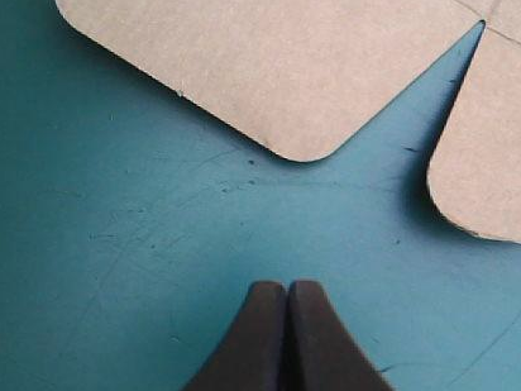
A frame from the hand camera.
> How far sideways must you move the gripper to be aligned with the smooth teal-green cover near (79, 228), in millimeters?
left by 80 mm
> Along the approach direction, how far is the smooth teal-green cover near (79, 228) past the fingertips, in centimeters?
about 11.9 cm
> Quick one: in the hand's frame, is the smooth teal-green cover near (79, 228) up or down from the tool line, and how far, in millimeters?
down by 39 mm
